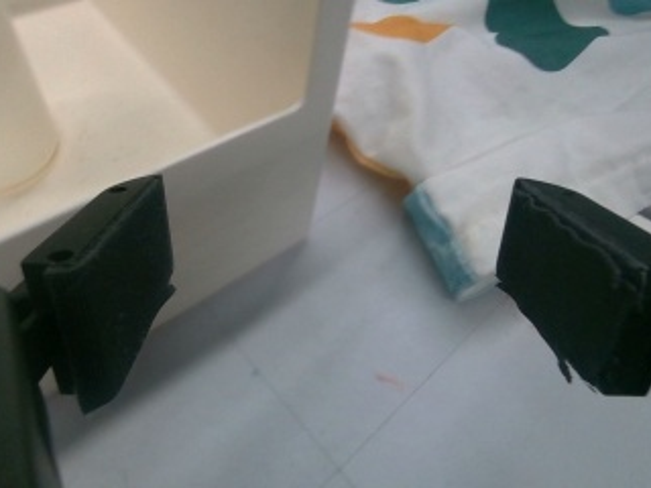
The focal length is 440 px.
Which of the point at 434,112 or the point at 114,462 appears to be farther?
the point at 434,112

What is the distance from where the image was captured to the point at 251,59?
7.17 inches

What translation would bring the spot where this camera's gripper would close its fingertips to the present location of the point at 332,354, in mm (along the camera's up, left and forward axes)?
(-53, -3, 85)

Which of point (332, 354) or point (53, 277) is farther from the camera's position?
point (332, 354)

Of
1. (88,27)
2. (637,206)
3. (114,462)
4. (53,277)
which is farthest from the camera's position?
(88,27)

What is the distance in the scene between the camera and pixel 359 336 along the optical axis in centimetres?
20.0

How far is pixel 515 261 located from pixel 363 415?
0.355ft

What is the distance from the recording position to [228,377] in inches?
7.11

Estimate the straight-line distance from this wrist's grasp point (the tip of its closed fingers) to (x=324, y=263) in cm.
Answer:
11.3

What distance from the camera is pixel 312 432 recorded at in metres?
0.174

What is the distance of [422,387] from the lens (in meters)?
0.191

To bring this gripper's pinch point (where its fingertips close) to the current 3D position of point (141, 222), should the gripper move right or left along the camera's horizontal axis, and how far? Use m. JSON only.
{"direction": "left", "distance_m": 0.038}

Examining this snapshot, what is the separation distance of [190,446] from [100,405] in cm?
9.9

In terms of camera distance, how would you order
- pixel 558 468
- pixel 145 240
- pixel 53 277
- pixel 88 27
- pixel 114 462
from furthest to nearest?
pixel 88 27 > pixel 558 468 > pixel 114 462 > pixel 145 240 > pixel 53 277

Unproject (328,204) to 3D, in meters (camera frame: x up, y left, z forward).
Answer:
(0.022, -0.001, 0.242)

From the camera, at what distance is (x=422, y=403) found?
0.187 metres

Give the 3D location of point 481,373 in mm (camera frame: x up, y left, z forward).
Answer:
(-57, -69, 198)

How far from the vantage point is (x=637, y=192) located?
0.722 ft

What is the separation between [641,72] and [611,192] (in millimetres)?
110

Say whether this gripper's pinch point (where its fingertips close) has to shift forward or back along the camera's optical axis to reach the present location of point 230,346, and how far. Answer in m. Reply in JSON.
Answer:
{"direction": "forward", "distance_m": 0.080}

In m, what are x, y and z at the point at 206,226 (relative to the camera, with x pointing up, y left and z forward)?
(0.006, 0.044, 0.160)

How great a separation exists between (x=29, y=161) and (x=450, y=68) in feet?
0.757

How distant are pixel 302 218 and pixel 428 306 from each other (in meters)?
0.074

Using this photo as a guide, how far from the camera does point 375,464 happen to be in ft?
0.558

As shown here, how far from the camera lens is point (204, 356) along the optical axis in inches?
7.25

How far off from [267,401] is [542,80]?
0.235m
